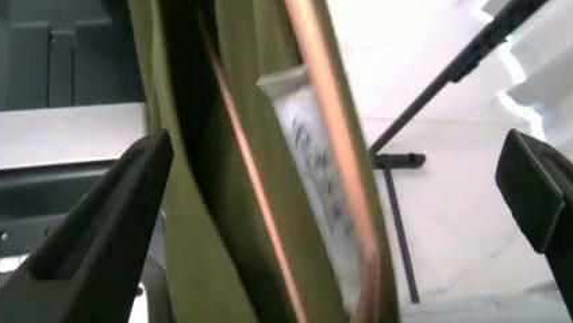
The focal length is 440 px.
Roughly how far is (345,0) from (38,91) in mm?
1280

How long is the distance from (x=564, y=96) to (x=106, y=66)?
1451 mm

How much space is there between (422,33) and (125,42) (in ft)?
4.348

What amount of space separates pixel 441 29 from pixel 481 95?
0.279 meters

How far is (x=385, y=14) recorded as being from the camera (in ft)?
4.902

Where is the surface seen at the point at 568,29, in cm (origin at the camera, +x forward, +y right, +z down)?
(132.0, 88.6, -41.7)

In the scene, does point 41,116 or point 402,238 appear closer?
point 41,116

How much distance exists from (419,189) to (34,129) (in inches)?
43.46

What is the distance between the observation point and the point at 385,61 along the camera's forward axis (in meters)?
1.417

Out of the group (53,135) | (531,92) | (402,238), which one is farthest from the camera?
(531,92)

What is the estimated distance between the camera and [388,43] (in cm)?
144.9

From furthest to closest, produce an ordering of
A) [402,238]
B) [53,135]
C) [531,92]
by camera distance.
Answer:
1. [531,92]
2. [402,238]
3. [53,135]

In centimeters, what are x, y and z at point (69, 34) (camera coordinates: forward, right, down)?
(37.8, -18.5, -10.9)

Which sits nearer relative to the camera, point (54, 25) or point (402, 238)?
point (54, 25)

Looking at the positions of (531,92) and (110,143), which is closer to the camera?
(110,143)

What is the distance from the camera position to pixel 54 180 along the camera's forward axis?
34.0 centimetres

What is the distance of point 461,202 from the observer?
4.246 ft

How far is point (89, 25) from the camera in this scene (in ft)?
1.257

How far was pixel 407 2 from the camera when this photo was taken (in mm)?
1539

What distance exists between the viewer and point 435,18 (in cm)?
154.5

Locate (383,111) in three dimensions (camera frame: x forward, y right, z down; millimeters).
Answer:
(1343, 301, -156)

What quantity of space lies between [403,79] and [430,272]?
616 millimetres

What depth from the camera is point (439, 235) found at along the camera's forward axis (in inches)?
48.51
